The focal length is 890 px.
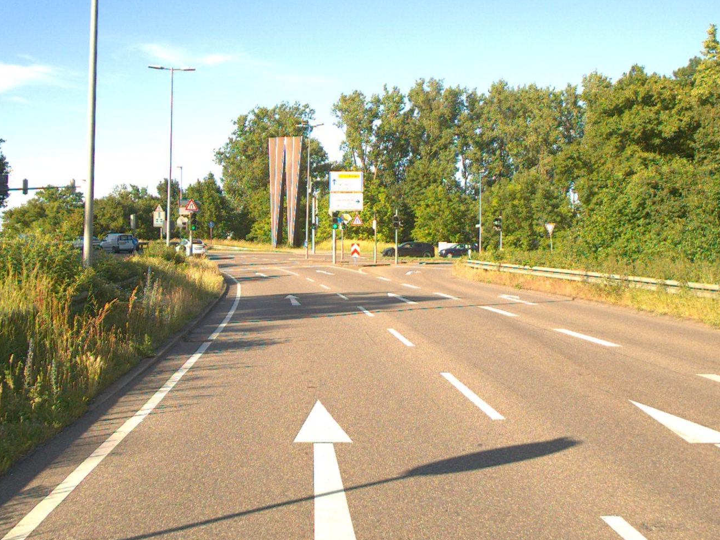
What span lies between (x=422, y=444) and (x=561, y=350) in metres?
6.74

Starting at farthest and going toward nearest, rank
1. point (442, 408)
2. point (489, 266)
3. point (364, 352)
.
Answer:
point (489, 266)
point (364, 352)
point (442, 408)

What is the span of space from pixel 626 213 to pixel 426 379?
24.7 meters

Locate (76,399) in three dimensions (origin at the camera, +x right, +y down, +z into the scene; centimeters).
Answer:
(-268, 116, 836)

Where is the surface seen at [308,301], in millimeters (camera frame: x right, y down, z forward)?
(-1400, 814, 24076)

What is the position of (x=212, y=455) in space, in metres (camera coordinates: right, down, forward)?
(-1.08, 1.29, 6.50)

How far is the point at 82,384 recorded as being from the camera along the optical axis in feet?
29.7

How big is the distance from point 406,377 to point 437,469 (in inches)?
167

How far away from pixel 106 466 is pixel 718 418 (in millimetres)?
5365

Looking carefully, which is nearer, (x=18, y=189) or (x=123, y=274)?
(x=123, y=274)

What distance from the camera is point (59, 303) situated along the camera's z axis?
34.4ft

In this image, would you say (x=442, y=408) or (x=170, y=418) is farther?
(x=442, y=408)

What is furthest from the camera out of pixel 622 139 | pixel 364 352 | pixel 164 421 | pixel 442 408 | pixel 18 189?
pixel 18 189

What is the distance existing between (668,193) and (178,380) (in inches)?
929

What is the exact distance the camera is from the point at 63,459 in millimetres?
6318

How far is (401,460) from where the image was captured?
643cm

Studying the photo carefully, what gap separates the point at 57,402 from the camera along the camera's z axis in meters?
7.80

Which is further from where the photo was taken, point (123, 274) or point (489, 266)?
point (489, 266)

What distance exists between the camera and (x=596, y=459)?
6.47 m

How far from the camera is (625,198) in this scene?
108ft

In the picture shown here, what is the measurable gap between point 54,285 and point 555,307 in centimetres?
1368

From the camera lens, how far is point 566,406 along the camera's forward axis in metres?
8.61

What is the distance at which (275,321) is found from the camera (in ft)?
59.0
